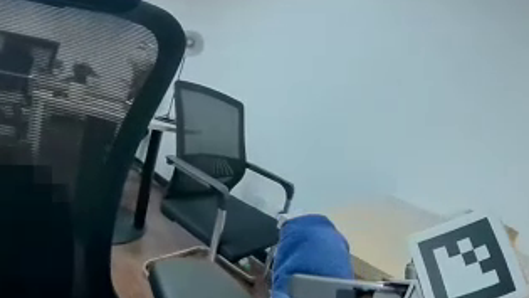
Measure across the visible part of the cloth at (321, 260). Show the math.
Physical span ≈ 7.7 cm
Edges: (274, 260), (350, 260)
Span in pixels = 350 − 274 = 76 px
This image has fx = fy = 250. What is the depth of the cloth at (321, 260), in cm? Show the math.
Depth = focal length × physical span ÷ span in pixels = 250 × 7.7 ÷ 76 = 25.3 cm
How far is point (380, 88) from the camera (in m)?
1.26
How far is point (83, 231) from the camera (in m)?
0.33
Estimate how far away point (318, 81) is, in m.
1.47
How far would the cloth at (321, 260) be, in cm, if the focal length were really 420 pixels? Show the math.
Depth = focal length × physical span ÷ span in pixels = 420 × 7.7 ÷ 76 = 42.6 cm
